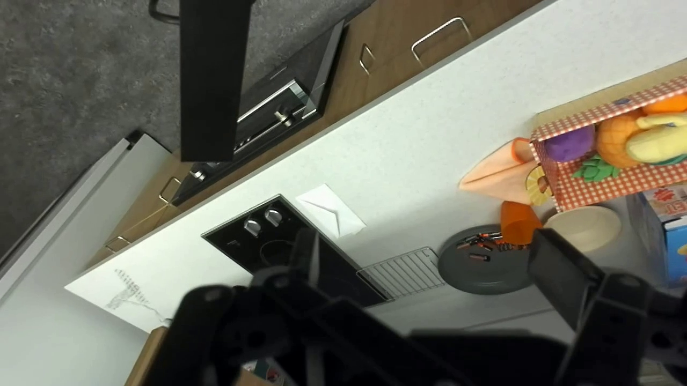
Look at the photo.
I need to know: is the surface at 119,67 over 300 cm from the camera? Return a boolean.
false

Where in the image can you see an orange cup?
519,220

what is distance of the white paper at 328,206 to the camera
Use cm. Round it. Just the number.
91

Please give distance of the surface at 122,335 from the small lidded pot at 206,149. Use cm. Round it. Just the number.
no small lidded pot in this image

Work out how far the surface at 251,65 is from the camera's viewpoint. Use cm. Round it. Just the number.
169

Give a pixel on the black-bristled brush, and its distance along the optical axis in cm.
not in frame

